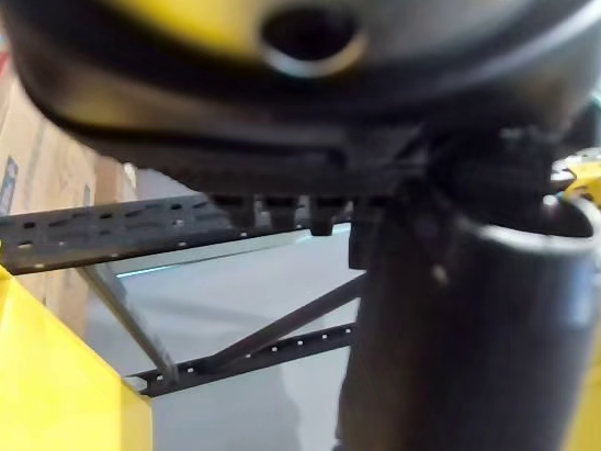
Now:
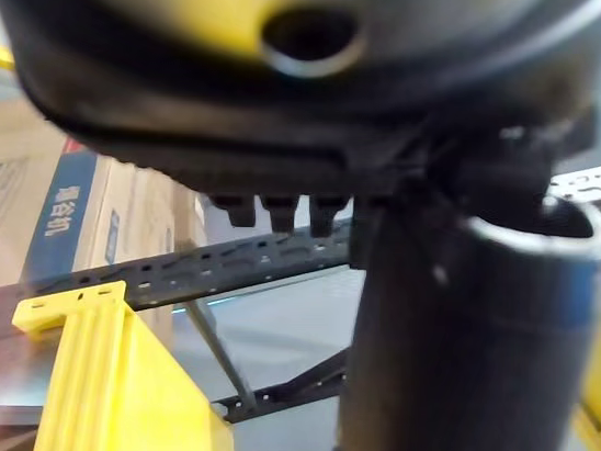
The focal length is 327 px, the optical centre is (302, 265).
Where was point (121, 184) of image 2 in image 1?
[22, 129]
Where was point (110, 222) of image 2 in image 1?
[4, 171]
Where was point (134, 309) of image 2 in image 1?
[12, 273]
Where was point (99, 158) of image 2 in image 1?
out of view
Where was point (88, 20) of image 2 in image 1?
on the gripper
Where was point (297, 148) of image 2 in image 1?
on the gripper
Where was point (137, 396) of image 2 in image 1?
[14, 373]
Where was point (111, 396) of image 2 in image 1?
out of view
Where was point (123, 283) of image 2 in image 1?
out of view
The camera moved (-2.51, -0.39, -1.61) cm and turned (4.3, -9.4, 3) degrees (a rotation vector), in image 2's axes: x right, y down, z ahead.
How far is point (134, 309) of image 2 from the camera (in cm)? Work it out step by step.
In image 1: (12, 273)
Lens distortion: small
With the camera's turn undone = (12, 273) rotated by (-4.3, 9.4, -3) degrees = (96, 308)
Parallax in x = 96 − 134 = -38 px
Pixels from centre = 96 − 302 = -206 px
Depth = (focal length × move right − pixels from centre × move ahead) ÷ parallax = (327 × (-2.51) − (-206) × (-1.61)) ÷ (-38) = (-820.77 − 331.66) ÷ (-38) = -1152.43 ÷ (-38) = 30.3 cm
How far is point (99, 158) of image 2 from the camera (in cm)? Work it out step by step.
In image 1: out of view, so can't triangulate
Estimated depth ≈ 63.0 cm
